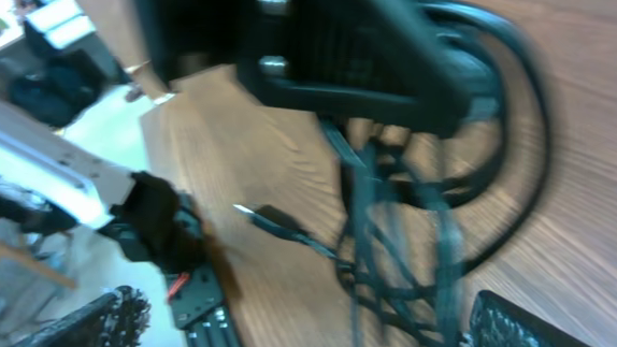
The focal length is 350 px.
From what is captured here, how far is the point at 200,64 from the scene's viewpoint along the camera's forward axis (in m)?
0.128

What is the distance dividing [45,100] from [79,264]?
2.136m

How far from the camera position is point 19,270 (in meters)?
1.982

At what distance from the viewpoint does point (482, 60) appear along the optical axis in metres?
0.087

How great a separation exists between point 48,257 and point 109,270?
0.532m

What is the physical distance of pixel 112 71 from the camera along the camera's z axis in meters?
3.474

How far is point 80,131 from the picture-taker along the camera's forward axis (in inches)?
119.98

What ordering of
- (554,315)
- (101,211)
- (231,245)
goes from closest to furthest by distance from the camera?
(554,315) < (101,211) < (231,245)

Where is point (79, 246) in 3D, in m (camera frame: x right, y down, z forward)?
(-1.294, 0.413, 1.960)

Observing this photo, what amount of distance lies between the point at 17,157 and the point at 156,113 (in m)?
0.580

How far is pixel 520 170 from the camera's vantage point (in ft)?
1.437

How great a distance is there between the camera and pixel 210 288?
44.8 centimetres

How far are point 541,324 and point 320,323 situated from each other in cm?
35.3

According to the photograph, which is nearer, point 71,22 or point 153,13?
point 153,13

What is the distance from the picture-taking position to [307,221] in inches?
19.57

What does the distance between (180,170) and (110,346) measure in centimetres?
64.2

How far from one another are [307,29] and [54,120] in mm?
4030

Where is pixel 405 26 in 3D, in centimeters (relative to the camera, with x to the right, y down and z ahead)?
(2.3, -3.5, 8.3)

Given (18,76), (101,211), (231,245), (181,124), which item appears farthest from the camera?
(18,76)

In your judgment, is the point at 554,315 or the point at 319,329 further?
the point at 319,329

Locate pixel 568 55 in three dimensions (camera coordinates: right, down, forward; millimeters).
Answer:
(410, -187, 543)

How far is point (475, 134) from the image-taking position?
501mm

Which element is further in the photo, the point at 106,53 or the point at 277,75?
the point at 106,53
